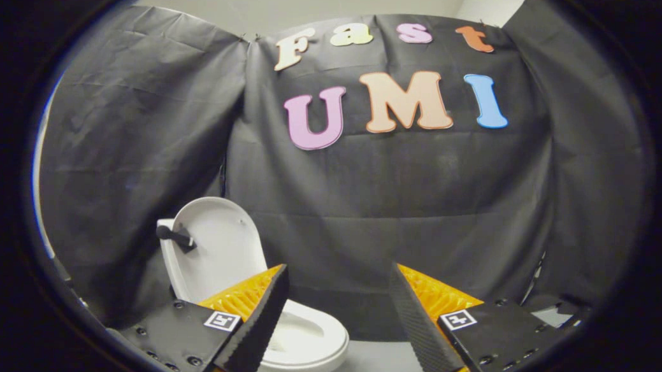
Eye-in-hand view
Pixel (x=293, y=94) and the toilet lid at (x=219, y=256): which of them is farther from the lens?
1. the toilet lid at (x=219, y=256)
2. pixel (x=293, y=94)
2
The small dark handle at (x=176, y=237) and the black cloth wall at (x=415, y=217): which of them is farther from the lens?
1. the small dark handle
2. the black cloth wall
2
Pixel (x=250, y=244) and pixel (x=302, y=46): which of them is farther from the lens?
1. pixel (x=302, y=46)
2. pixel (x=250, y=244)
1
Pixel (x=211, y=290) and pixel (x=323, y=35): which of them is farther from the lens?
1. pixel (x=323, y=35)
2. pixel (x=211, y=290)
1
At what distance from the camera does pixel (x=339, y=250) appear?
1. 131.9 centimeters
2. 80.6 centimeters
2
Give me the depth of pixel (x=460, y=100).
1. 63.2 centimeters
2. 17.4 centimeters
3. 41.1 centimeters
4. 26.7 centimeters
1
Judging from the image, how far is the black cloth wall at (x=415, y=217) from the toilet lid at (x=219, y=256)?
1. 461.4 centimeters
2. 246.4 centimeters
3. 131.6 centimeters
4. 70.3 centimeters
4
